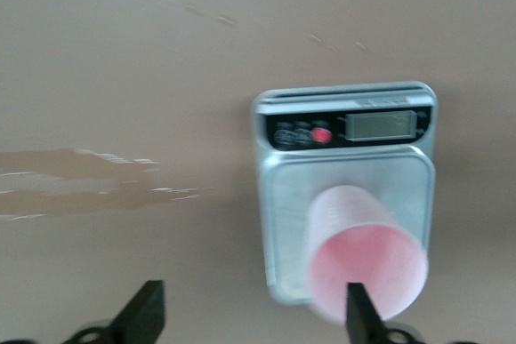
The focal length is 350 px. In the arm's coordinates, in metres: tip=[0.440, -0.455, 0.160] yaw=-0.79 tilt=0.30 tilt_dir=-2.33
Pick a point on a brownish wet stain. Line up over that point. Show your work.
Brownish wet stain: at (133, 189)
Where the gripper would land: (263, 172)
Error right in the image: about -0.124 m
Error up in the image: about -0.024 m
Image right, in the arm's axes = (cos(yaw), sin(yaw)) = (cos(-0.79), sin(-0.79)) = (0.704, -0.710)
Image up, in the arm's axes = (-sin(yaw), cos(yaw)) = (0.710, 0.704)
Move = error right * image right + error up * image up = -0.124 * (0.704, -0.710) + (-0.024) * (0.710, 0.704) = (-0.104, 0.071) m
Target = tip + move = (0.440, -0.455) + (-0.104, 0.071) = (0.336, -0.384) m
Distance to move = sqrt((-0.104)^2 + 0.071^2) = 0.126 m
Already lined up (within 0.02 m)? 0.126 >= 0.02, so no
